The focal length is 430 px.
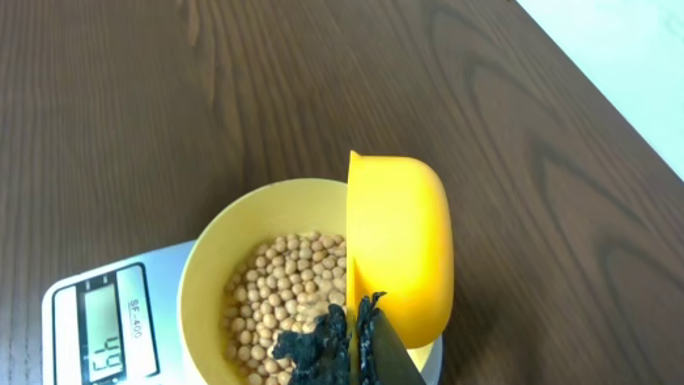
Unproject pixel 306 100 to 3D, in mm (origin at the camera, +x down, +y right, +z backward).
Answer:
(-79, -30, -366)

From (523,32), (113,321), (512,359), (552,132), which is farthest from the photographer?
(523,32)

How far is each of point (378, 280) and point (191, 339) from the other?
11.0 centimetres

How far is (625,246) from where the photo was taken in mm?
319

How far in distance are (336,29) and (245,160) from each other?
177 mm

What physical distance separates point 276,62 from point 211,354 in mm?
272

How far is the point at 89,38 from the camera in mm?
382

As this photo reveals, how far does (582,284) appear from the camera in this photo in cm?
30.0

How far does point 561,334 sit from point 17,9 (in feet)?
1.749

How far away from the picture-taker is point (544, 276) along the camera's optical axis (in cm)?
30.1

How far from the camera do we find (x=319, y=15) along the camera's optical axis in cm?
42.7

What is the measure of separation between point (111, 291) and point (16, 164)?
0.471 ft

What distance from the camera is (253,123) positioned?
348 millimetres

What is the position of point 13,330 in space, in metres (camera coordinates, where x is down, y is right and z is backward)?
(0.083, -0.197, -0.251)

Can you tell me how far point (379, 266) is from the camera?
117mm

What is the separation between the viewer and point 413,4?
45.1 cm

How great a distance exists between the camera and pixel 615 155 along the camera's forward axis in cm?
36.6

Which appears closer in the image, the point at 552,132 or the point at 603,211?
the point at 603,211

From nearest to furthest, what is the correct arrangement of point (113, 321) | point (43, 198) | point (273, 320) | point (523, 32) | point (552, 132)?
point (273, 320) → point (113, 321) → point (43, 198) → point (552, 132) → point (523, 32)

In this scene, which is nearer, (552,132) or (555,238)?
(555,238)

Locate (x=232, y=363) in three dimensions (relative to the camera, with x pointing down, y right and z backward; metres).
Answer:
(0.083, -0.054, -0.205)

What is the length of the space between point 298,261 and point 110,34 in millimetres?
303

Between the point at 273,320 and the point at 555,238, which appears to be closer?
the point at 273,320
